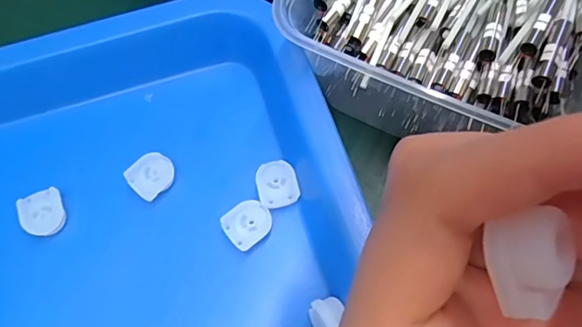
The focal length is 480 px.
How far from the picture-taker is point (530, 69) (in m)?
0.17

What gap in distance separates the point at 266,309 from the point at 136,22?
13.5 cm

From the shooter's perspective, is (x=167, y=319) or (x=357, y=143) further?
(x=357, y=143)

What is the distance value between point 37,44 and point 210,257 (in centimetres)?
12.0

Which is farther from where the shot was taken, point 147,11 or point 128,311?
point 147,11

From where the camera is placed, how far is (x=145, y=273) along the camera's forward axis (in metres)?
0.20

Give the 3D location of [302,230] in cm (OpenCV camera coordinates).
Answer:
(0.5, 2.7, 19.7)

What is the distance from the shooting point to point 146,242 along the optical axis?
0.671ft

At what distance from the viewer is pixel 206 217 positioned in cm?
20.6

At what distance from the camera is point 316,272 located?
19.0 centimetres

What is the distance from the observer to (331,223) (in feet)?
0.62

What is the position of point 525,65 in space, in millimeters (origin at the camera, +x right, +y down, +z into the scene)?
(82, -34, 170)

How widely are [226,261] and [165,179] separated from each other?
4.3 cm

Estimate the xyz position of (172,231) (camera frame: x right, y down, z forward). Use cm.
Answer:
(-5.0, 2.9, 20.5)

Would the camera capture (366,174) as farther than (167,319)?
Yes

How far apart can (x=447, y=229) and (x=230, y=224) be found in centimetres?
12.4

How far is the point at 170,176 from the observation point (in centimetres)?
20.5

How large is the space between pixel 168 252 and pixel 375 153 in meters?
0.10

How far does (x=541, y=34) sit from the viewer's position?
166 millimetres

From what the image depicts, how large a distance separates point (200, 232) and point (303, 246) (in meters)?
0.04

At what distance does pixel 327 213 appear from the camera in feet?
0.63
